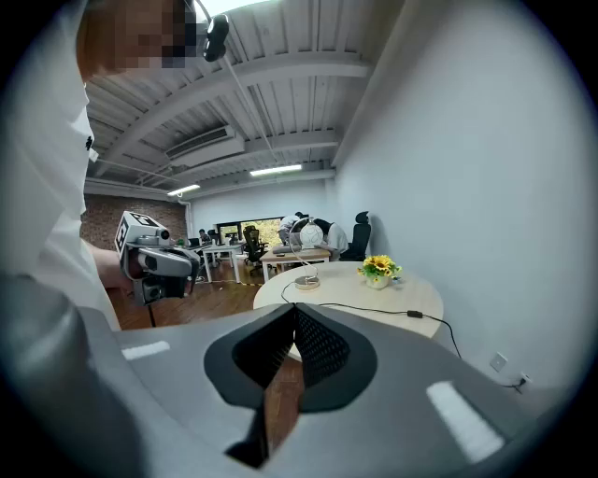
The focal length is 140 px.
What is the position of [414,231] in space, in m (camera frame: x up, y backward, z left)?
(0.024, -1.069, -1.039)

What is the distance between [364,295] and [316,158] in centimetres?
414.3

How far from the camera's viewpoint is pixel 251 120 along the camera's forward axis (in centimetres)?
201.1

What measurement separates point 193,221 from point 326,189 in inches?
194.40

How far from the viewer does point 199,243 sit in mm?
3391

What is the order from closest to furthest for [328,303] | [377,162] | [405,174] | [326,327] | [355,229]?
[326,327]
[328,303]
[405,174]
[377,162]
[355,229]

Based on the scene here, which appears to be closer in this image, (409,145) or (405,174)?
(409,145)

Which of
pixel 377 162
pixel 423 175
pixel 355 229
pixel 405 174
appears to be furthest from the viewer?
pixel 355 229

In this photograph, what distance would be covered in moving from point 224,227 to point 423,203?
5292 mm

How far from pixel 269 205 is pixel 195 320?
12.238 feet

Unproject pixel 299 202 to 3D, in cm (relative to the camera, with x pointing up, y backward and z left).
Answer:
(101.7, -444.5, 1.0)

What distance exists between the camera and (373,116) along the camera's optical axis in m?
1.289

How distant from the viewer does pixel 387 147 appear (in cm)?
123.3

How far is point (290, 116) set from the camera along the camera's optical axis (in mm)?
2046

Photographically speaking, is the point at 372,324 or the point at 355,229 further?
the point at 355,229

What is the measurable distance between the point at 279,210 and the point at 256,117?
297.7 centimetres

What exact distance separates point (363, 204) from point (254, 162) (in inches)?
120.85

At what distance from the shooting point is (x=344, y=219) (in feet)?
11.511

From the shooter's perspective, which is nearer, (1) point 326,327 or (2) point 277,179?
(1) point 326,327

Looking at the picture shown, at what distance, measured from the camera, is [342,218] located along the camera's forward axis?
144.03 inches

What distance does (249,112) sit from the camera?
1778mm

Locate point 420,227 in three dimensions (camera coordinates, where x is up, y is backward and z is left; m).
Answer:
(0.054, -0.977, -1.029)

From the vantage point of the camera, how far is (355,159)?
7.239ft
